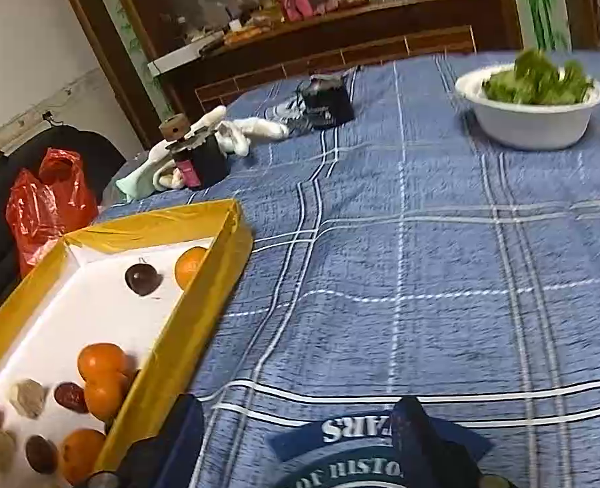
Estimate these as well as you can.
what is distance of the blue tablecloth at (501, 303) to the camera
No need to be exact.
21 centimeters

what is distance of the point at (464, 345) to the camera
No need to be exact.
19 centimeters

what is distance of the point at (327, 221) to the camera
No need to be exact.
32 centimeters

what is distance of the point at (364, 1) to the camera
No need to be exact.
113 centimeters

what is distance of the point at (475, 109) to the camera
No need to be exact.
34 centimeters

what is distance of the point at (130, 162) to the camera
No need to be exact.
121 centimeters

